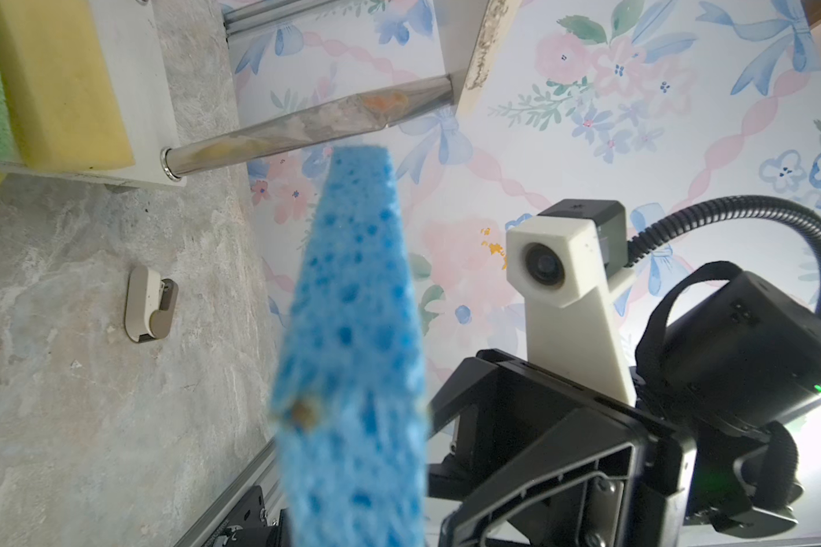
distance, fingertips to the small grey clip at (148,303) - 0.34 metres
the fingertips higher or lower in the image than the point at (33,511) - higher
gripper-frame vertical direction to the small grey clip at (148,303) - down
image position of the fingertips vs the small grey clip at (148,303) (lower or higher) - lower
